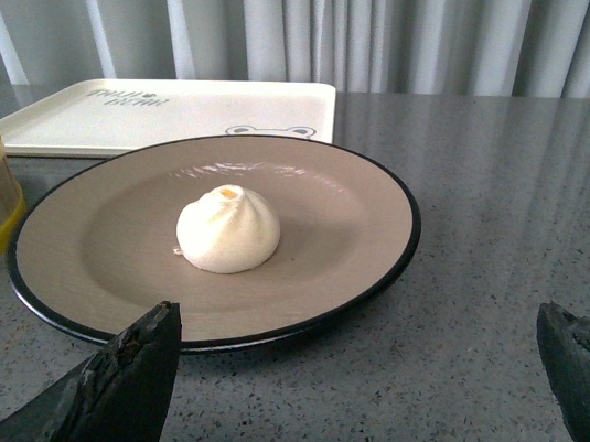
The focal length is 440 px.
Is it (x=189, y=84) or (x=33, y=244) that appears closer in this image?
(x=33, y=244)

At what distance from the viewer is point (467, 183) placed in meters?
0.390

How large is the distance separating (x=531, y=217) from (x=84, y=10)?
0.674 metres

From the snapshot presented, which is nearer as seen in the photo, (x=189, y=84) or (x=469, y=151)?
(x=469, y=151)

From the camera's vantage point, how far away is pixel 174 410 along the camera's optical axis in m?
0.194

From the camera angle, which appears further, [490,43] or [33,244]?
[490,43]

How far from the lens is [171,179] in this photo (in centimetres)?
31.9

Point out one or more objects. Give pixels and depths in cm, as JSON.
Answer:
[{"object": "white pleated bun", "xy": [228, 233], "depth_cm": 23.0}, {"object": "beige plate", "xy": [335, 235], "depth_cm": 26.7}]

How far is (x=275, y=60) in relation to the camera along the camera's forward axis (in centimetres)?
65.1

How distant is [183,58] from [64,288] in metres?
0.537

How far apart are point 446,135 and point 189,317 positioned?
0.410 meters

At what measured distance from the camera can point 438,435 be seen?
0.180m

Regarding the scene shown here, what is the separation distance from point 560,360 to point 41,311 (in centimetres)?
18.3

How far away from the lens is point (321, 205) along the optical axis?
0.296m

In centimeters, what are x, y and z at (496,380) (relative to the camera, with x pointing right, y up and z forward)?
(9.6, -7.6, 20.3)

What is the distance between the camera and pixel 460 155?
447 mm

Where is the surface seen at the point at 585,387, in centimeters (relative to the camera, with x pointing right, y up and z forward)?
(5.5, -3.2, 8.1)

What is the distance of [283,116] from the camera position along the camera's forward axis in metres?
0.557
